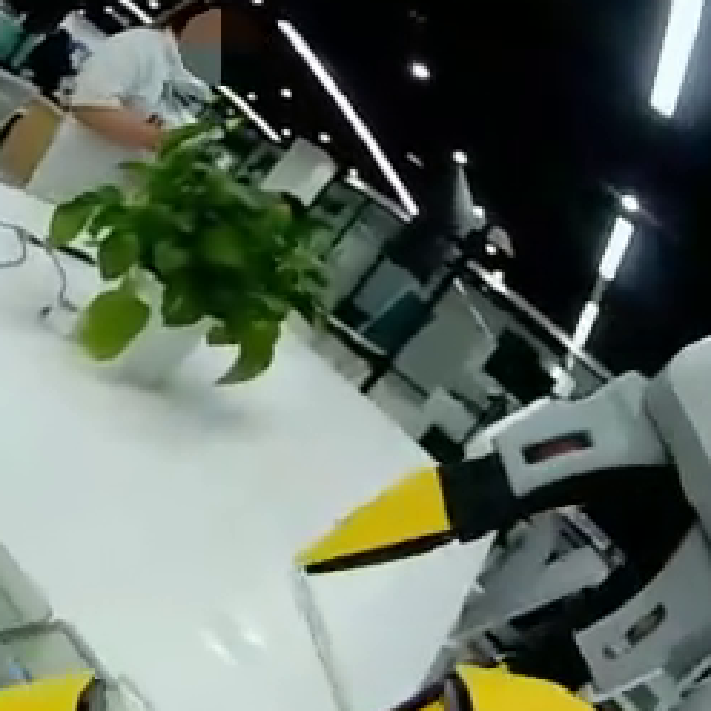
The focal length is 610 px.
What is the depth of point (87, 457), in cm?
52.5
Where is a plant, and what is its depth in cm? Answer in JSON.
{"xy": [227, 250], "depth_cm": 64.7}
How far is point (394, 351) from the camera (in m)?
2.17
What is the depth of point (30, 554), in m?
0.37
